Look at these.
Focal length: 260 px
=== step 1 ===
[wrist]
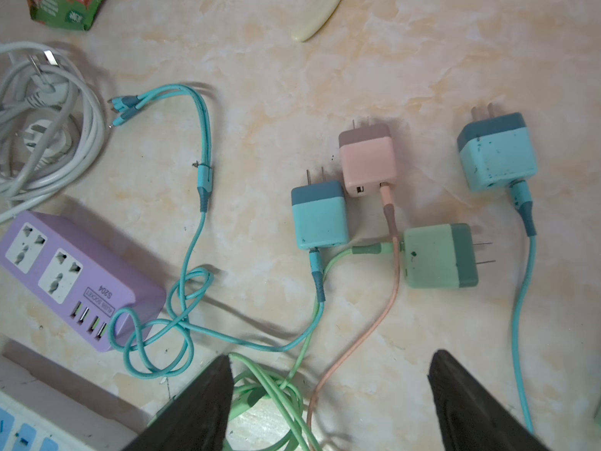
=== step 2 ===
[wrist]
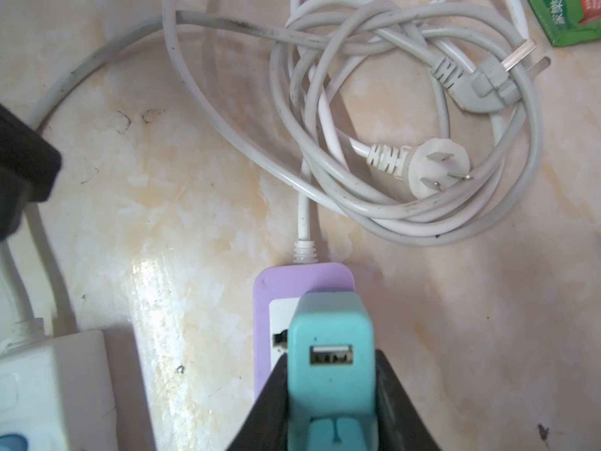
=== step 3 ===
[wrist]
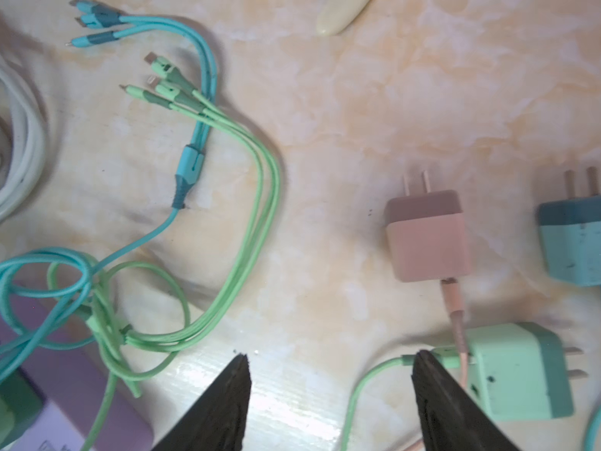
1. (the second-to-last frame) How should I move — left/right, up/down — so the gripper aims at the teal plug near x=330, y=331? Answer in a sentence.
Slide 0.1 centimetres right and 2.6 centimetres up.
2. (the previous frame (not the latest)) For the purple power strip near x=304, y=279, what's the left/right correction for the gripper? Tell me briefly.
About 1.1 centimetres left.
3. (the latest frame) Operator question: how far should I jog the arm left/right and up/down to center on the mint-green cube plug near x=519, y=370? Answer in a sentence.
You'd go 10.2 centimetres right and 4.2 centimetres down.
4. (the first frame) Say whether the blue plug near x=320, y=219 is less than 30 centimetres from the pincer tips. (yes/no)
Yes.
